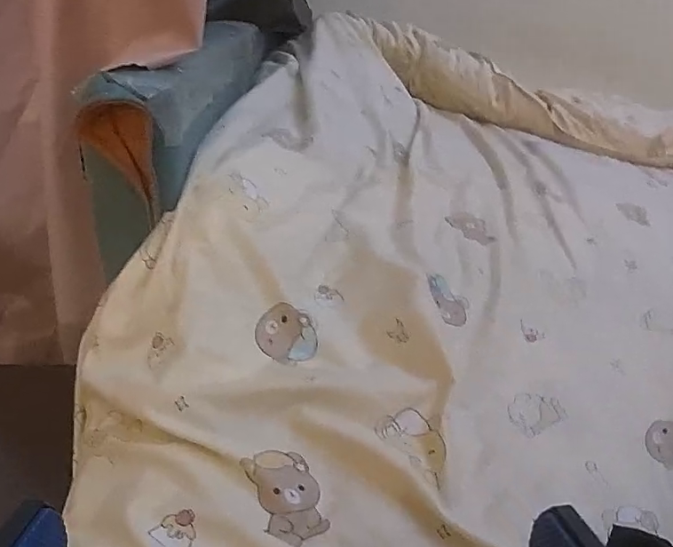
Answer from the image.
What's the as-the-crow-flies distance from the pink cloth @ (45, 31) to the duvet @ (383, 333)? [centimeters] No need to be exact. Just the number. 52
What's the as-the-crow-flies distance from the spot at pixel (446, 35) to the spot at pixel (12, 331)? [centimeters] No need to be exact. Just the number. 139
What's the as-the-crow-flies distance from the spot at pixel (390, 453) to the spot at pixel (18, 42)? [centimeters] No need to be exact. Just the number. 61
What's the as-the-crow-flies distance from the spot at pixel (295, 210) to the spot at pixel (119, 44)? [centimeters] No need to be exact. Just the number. 30
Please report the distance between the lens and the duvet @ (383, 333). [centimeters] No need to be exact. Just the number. 45
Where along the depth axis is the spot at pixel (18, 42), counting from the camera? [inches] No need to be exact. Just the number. 21
